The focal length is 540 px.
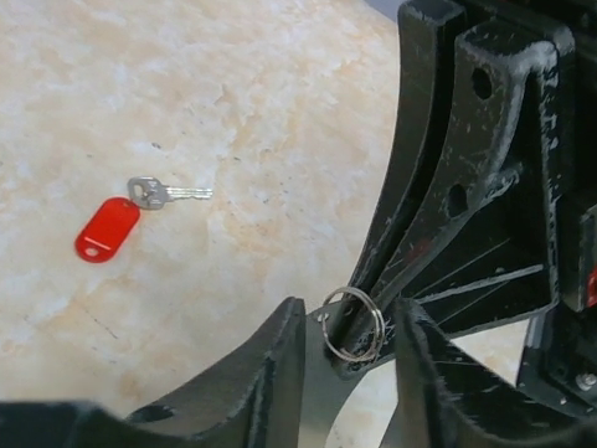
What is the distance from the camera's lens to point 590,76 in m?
0.118

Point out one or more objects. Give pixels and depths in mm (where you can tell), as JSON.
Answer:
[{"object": "red tag", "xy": [108, 228], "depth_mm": 321}, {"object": "keyring", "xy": [351, 324]}, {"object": "flat silvery plate", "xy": [349, 441], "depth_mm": 298}]

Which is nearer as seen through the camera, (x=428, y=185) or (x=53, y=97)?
(x=428, y=185)

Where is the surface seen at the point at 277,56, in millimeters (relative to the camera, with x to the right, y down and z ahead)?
(-18, -152, 499)

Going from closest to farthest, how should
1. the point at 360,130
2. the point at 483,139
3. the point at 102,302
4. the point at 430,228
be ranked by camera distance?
1. the point at 483,139
2. the point at 430,228
3. the point at 102,302
4. the point at 360,130

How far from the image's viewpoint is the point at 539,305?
174mm

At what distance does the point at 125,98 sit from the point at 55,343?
0.190m

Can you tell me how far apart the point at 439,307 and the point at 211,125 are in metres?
0.279

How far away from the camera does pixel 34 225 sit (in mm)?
309

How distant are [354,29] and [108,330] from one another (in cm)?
43.1

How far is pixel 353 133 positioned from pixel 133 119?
0.602 ft

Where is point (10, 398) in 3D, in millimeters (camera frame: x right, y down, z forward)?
(-130, 80, 252)

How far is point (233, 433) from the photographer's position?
66mm

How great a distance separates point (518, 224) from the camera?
15.9 cm

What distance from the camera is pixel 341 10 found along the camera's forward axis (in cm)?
60.0

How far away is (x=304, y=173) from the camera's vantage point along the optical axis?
0.418 metres

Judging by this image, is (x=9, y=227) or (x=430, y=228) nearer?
(x=430, y=228)

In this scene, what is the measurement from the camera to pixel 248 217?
14.57 inches
